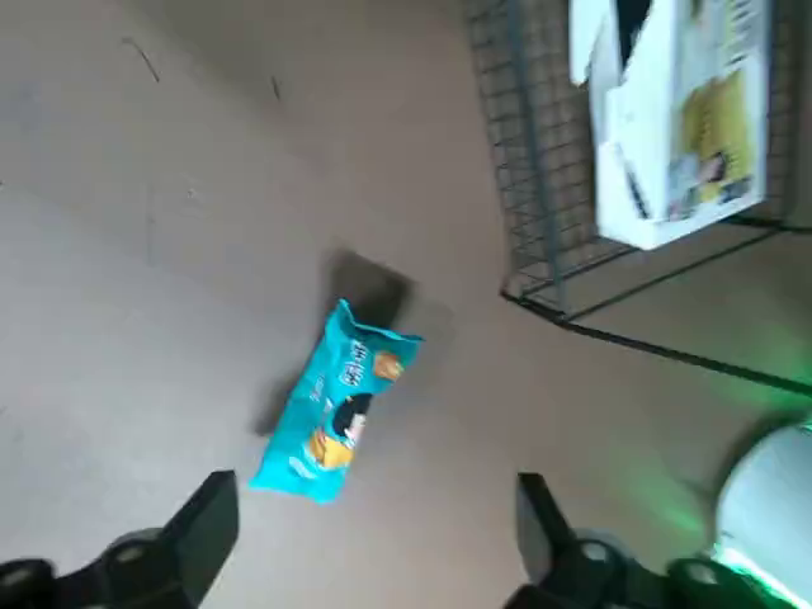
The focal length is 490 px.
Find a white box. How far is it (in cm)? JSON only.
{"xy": [675, 70], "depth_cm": 23.9}
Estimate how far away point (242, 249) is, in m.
0.261
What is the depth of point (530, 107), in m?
0.286
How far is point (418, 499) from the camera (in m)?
0.350
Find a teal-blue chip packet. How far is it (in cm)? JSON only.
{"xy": [357, 362], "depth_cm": 25.6}
